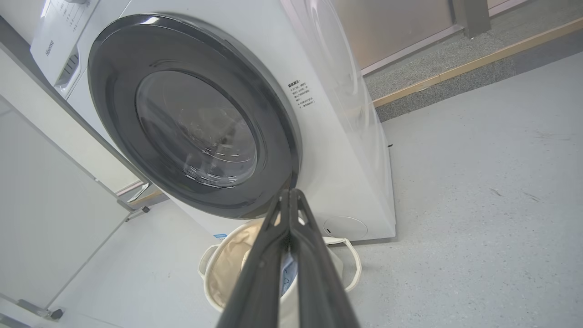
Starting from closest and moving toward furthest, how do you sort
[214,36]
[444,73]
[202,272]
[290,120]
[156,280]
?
[214,36]
[290,120]
[202,272]
[444,73]
[156,280]

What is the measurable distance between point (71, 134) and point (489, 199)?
3.003 metres

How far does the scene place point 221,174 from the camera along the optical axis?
612mm

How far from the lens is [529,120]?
664 millimetres

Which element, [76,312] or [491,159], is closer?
[491,159]

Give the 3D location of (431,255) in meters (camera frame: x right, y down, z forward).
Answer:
(0.338, 0.219, 0.528)

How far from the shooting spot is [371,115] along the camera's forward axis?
2.326 feet

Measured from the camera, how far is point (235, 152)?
0.554 metres

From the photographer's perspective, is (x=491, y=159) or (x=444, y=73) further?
(x=444, y=73)

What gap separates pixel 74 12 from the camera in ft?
1.298

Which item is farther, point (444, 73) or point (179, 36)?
point (444, 73)

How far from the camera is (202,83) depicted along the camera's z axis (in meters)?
0.411

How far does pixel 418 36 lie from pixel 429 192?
0.853 m

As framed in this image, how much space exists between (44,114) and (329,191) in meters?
2.756

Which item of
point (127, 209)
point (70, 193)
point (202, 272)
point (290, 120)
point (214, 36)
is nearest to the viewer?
point (214, 36)

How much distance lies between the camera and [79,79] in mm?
493

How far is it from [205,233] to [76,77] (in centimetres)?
91.8

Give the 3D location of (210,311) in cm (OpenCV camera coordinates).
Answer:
(-27.8, 50.9, 76.1)

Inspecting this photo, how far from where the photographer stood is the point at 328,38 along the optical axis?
0.486 meters

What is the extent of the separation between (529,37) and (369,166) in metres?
0.868

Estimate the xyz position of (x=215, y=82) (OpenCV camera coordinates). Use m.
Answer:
(-0.133, -0.144, 0.391)

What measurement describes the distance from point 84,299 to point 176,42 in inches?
74.75

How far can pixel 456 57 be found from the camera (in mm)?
903
